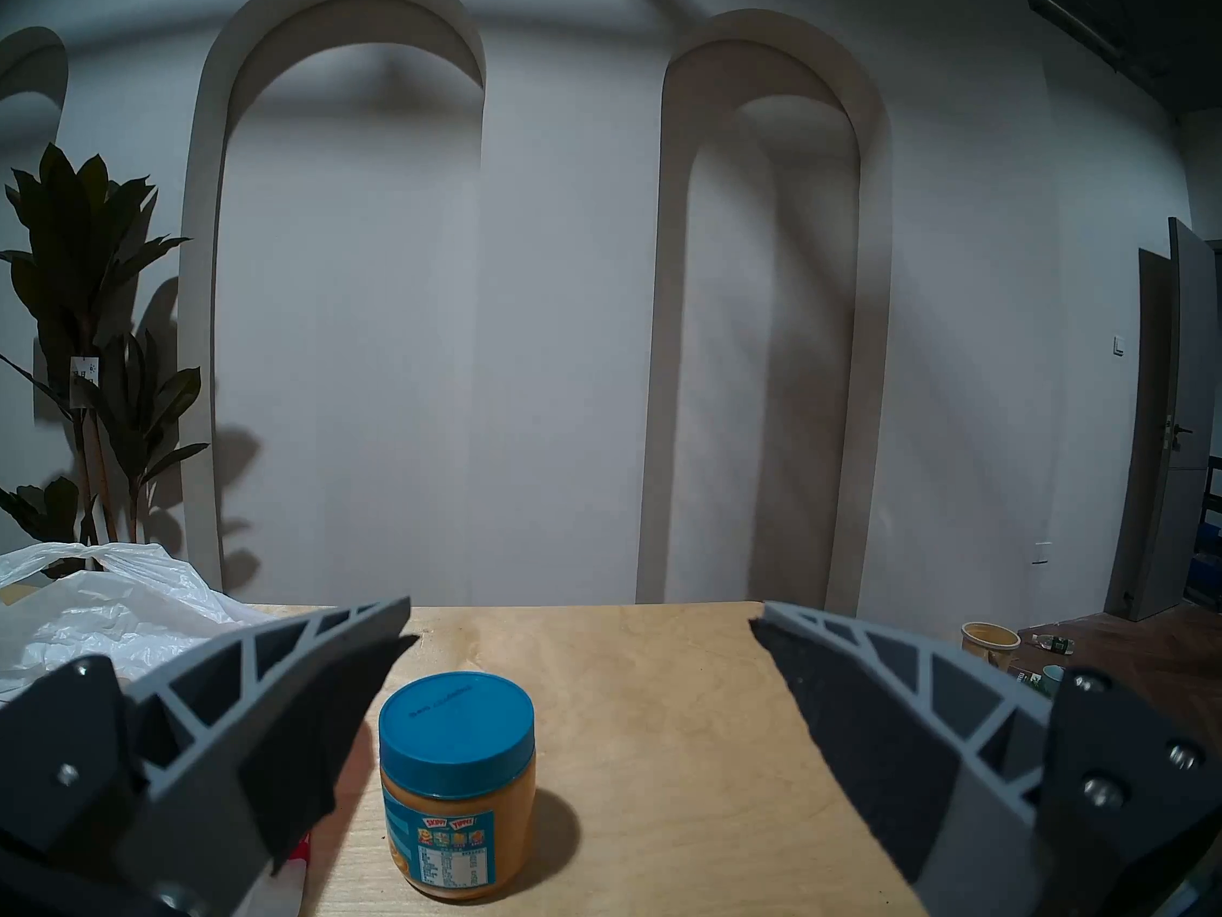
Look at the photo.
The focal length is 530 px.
### Test: the blue lid width greater than 3 centimeters?
Yes.

